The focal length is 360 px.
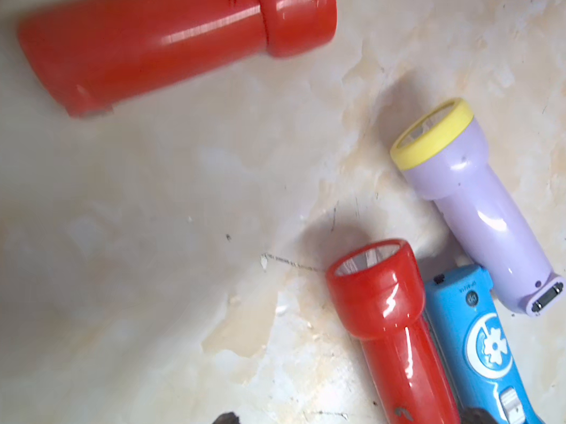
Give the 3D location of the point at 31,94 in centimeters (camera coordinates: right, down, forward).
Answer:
(-10.3, -4.6, 17.7)

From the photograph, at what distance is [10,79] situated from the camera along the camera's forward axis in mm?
176

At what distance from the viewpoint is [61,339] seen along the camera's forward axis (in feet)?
0.567

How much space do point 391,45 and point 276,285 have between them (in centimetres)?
14.5

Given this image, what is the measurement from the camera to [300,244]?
19.1cm

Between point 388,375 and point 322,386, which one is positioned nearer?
point 388,375

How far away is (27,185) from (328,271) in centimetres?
13.4

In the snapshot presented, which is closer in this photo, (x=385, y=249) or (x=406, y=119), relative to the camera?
(x=385, y=249)

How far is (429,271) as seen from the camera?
0.202 m

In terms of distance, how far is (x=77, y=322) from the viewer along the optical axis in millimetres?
174

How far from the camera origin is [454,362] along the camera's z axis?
6.85 inches

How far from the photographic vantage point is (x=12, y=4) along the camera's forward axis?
0.178 meters

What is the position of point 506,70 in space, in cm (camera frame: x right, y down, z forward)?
(14.8, -8.8, 21.9)

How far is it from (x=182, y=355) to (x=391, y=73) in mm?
180

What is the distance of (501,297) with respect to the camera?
7.32 inches

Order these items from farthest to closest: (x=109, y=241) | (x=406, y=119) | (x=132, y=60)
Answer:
(x=406, y=119)
(x=109, y=241)
(x=132, y=60)

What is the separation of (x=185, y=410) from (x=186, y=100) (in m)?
0.139

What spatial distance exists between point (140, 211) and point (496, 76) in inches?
8.75

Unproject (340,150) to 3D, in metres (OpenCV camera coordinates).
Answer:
(0.033, -0.032, 0.198)

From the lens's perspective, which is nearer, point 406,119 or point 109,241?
point 109,241

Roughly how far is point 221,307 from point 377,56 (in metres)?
0.155

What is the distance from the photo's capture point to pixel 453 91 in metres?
0.212

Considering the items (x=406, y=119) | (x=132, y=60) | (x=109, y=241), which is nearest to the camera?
(x=132, y=60)
